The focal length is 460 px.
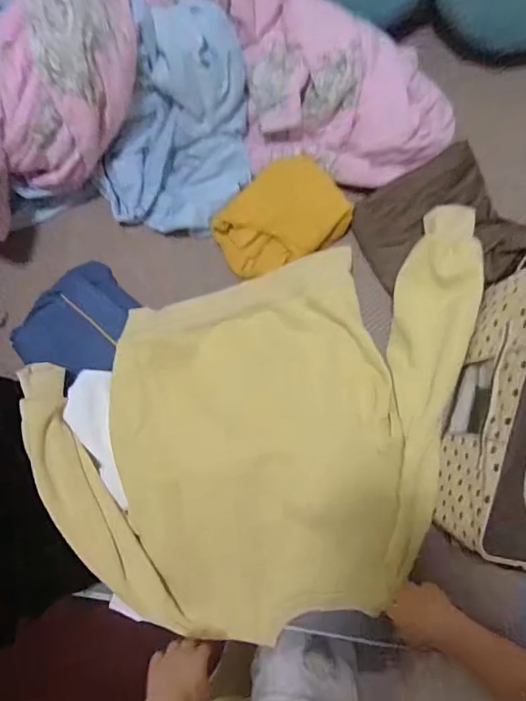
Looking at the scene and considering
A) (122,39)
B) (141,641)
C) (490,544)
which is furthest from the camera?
(141,641)

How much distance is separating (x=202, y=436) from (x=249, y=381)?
127 mm

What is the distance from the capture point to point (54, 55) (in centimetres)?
72.3

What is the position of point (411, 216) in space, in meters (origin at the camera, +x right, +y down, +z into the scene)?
(0.247, -0.215, 0.802)

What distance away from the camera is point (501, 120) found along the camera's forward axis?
85.7cm

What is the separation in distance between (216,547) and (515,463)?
1.654ft

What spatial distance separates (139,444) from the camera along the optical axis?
2.565 ft

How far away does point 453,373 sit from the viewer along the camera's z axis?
0.732 m

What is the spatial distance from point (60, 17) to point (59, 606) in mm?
943

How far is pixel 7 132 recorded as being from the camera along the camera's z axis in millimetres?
773

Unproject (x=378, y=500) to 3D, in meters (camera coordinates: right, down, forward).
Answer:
(0.199, 0.262, 0.769)

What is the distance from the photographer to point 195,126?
0.843 m

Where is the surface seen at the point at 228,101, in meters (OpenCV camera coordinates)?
(-0.058, -0.411, 0.840)

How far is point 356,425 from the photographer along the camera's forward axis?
79.2 cm

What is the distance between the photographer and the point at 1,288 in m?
0.921

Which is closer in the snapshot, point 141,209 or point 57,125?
point 57,125

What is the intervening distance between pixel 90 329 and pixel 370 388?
0.509m

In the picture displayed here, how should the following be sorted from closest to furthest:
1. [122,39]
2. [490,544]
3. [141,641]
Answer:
[490,544], [122,39], [141,641]

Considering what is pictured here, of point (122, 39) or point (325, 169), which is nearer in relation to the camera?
point (122, 39)

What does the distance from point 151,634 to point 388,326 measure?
0.726 meters

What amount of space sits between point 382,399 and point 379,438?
68 millimetres

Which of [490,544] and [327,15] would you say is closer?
[490,544]

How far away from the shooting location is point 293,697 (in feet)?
2.154
